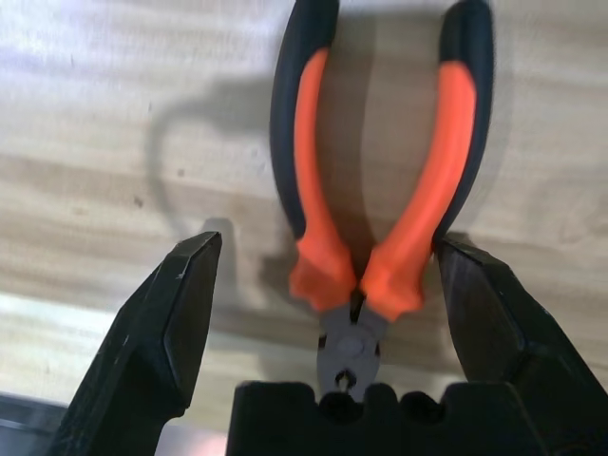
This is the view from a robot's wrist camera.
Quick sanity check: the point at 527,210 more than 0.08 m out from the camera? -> yes
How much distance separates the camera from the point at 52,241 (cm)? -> 13.8 cm
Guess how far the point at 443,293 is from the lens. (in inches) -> 5.1 in
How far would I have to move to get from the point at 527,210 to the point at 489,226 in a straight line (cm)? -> 1.2 cm
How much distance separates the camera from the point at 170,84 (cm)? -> 11.6 cm
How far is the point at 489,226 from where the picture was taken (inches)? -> 4.7 in
